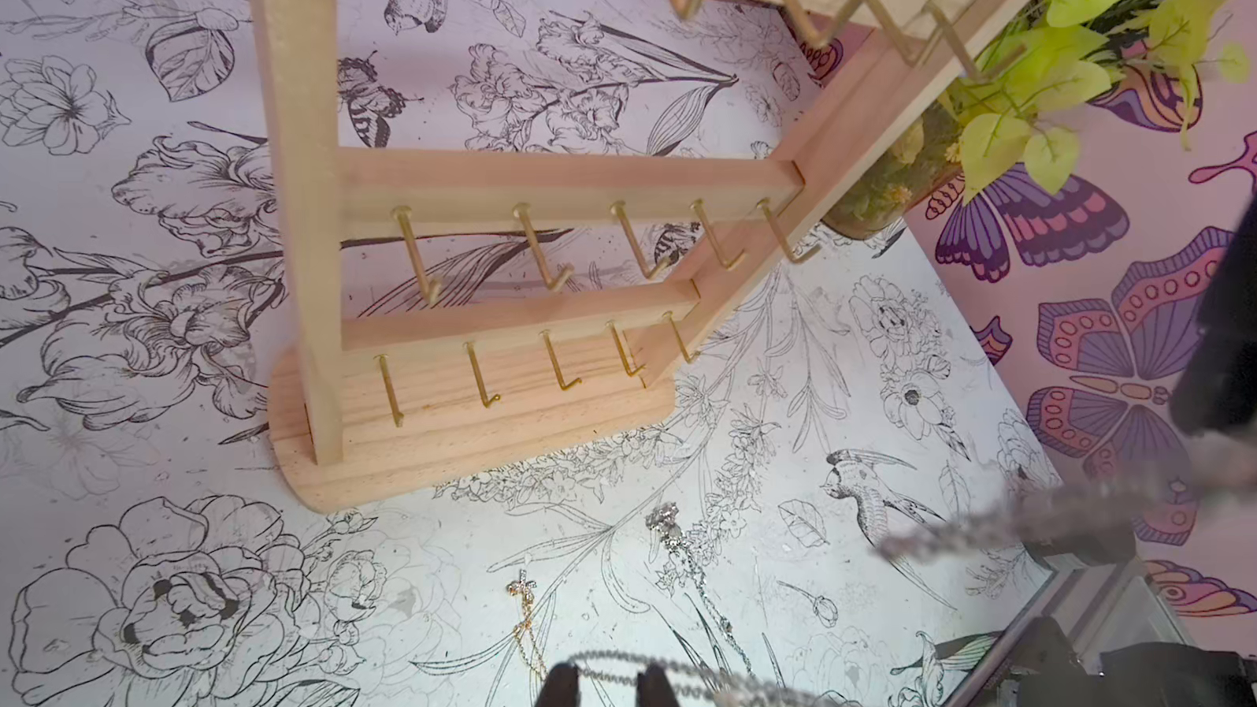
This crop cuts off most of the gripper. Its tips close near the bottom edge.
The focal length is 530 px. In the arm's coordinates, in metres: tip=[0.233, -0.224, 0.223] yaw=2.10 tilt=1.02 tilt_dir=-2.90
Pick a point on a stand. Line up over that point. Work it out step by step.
Stand: at (536, 184)
Where the gripper would land: (436, 693)
Gap right in the picture ≈ -0.015 m, after correcting for the viewing angle (in raw pixels, the point is right of the landing spot)
Gap up in the picture ≈ 0.141 m
Picture right, in the arm's axes = (cos(yaw), sin(yaw)) = (cos(2.10), sin(2.10)) = (-0.505, 0.863)
Picture up, in the arm's axes = (-sin(yaw), cos(yaw)) = (-0.863, -0.505)
Move = gap right × picture right + gap up × picture up = -0.015 × (-0.505, 0.863) + 0.141 × (-0.863, -0.505) = (-0.114, -0.084) m
Goal = tip + move = (0.233, -0.224) + (-0.114, -0.084) = (0.119, -0.308) m
Length of the move = √((-0.114)² + (-0.084)²) = 0.142 m
Already lined up (within 0.02 m)? 0.142 ≥ 0.02, so no
